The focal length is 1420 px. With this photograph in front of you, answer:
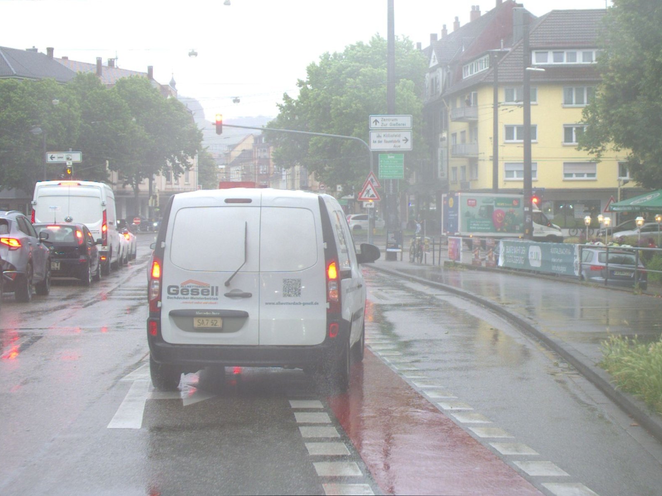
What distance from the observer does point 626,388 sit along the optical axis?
483 inches

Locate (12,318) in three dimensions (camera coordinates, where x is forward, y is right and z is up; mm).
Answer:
(20879, -4689, -1034)

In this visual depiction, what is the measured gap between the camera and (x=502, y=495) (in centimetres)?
786

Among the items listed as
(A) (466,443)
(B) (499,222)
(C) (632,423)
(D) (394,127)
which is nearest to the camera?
(A) (466,443)

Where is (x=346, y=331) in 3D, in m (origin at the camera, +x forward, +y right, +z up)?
(11.63, 0.12, -0.68)

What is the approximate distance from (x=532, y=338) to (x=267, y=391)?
7494mm

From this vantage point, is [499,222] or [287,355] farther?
[499,222]

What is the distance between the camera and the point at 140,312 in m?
11.6

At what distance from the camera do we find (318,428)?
1094 cm

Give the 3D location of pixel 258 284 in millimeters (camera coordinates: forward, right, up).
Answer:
(11585, -590, -297)

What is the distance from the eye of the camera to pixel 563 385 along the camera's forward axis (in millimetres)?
13317

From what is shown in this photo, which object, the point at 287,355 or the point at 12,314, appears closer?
the point at 287,355

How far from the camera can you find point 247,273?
11.6 m

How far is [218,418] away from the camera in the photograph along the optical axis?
37.6 feet

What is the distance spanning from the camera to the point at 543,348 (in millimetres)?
17214

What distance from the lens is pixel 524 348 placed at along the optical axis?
17.3 m

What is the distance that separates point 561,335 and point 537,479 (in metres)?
9.94

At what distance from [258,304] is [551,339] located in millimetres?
7577

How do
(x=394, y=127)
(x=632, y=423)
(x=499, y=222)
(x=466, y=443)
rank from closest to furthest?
(x=466, y=443)
(x=632, y=423)
(x=394, y=127)
(x=499, y=222)

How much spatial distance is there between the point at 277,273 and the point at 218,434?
1390 mm

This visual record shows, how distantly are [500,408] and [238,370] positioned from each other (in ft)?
7.27

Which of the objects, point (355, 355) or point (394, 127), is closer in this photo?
point (355, 355)

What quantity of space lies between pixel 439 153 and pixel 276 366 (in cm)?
4701
